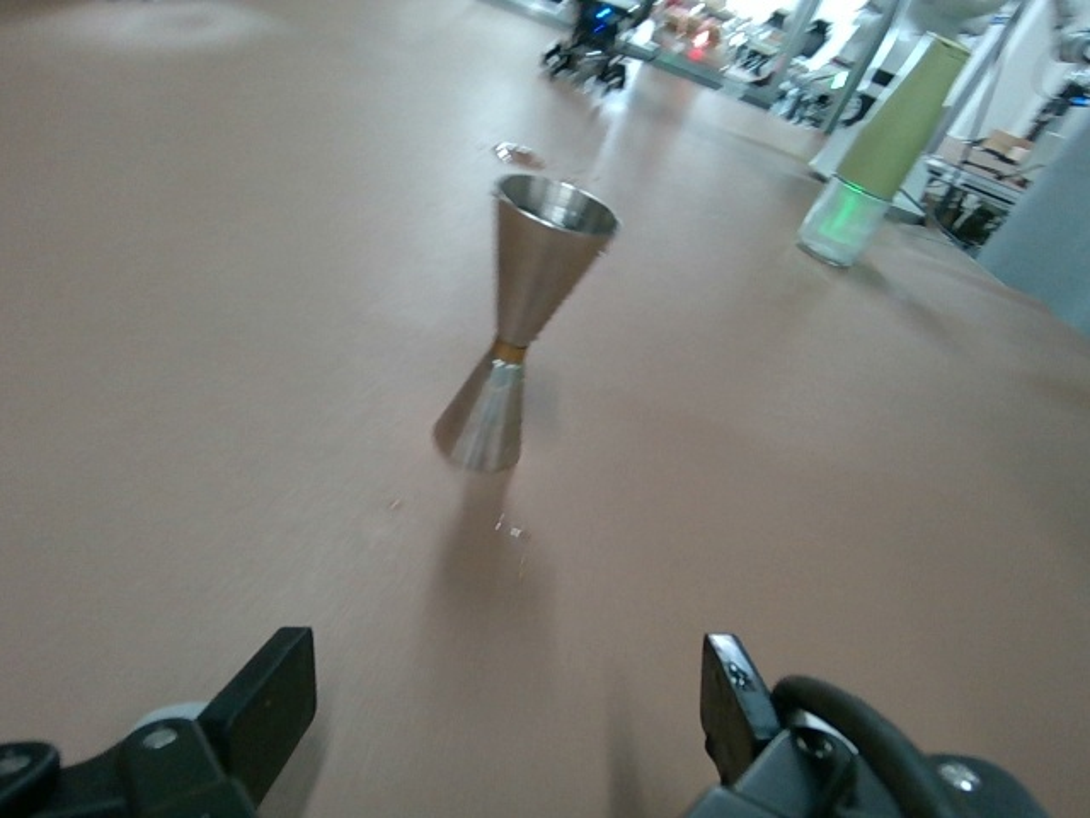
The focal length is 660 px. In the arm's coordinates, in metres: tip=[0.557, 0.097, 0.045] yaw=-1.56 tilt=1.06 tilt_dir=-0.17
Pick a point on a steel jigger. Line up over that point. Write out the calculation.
Steel jigger: pixel (518, 317)
Spot straight below the gripper: (466, 759)
Error right in the picture ≈ -0.010 m, ignoring height (the point only appears right of the landing spot because of the viewpoint)
Error up in the picture ≈ 0.131 m
Picture right, in the arm's axes = (cos(yaw), sin(yaw)) = (cos(-1.56), sin(-1.56)) = (0.011, -1.000)
Picture up, in the arm's axes = (-sin(yaw), cos(yaw)) = (1.000, 0.011)
Move = error right × picture right + error up × picture up = -0.010 × (0.011, -1.000) + 0.131 × (1.000, 0.011) = (0.131, 0.011) m
Goal = tip + move = (0.557, 0.097) + (0.131, 0.011) = (0.688, 0.108) m
Length of the move = √(0.131² + 0.011²) = 0.131 m
Lined up before moving (within 0.02 m)? 0.131 ≥ 0.02, so no
